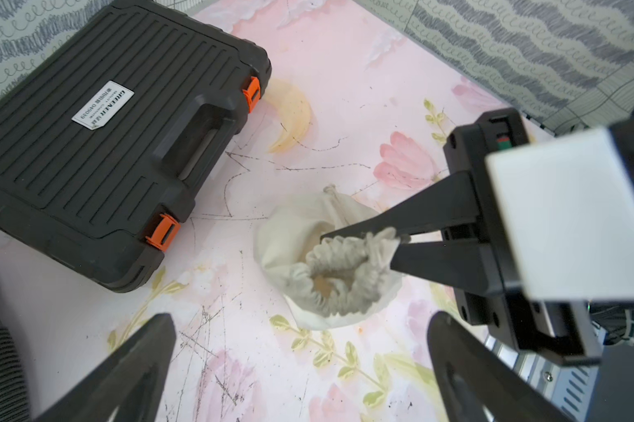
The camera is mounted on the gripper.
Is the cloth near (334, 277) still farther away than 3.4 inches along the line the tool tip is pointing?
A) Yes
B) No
B
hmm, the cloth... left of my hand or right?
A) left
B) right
B
